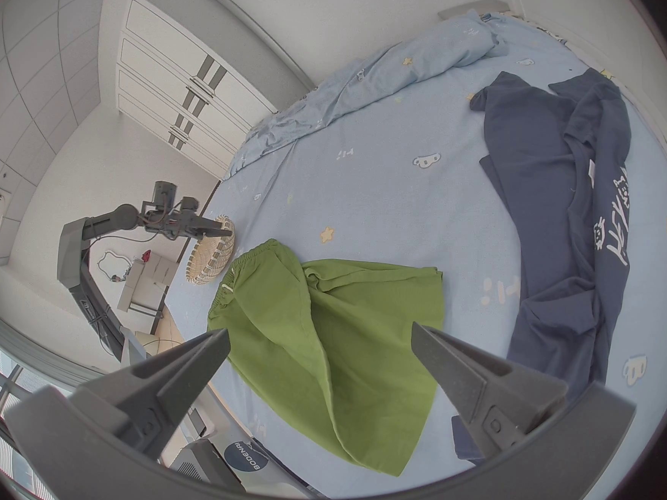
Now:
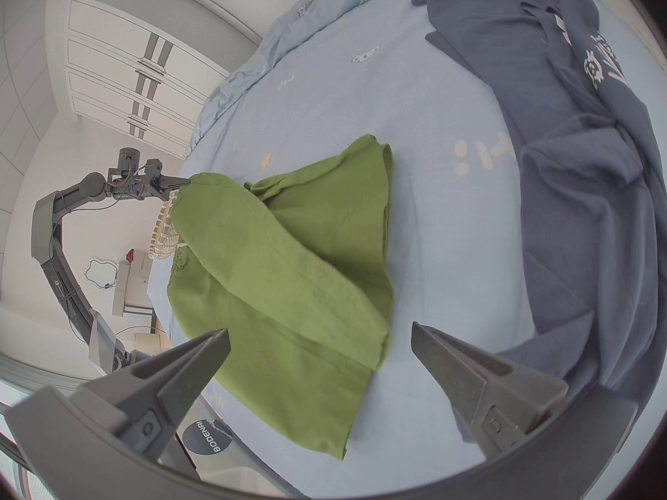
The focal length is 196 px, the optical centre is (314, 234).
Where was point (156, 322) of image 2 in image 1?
[159, 325]
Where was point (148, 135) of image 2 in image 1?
[187, 148]
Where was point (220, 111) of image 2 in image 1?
[267, 149]
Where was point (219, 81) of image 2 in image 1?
[266, 115]
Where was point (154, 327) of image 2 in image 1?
[156, 328]
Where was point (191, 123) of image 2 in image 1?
[231, 146]
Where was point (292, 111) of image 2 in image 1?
[354, 193]
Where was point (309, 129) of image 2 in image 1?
[373, 222]
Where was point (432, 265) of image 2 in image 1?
hidden
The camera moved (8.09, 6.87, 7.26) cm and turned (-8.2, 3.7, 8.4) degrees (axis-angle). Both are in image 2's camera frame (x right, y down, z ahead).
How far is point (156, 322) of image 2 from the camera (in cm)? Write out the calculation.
Same point in image 1: (159, 325)
Lens distortion: too large to triangulate
Depth by eye ≈ 266.0 cm
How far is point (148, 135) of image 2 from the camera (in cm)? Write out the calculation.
Same point in image 1: (187, 148)
Lens distortion: too large to triangulate
Depth by eye ≈ 163.3 cm
